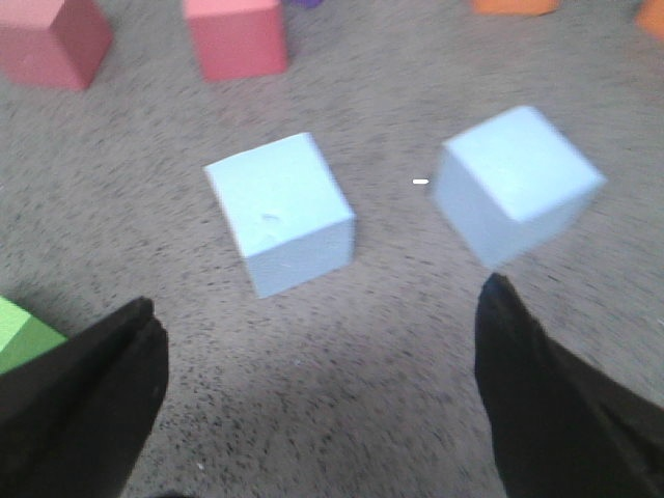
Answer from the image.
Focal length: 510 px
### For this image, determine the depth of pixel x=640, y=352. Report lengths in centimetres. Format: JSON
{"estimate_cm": 28.4}

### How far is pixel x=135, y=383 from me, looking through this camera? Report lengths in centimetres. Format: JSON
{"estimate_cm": 9.3}

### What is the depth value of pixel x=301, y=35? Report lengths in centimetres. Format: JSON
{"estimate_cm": 41.3}

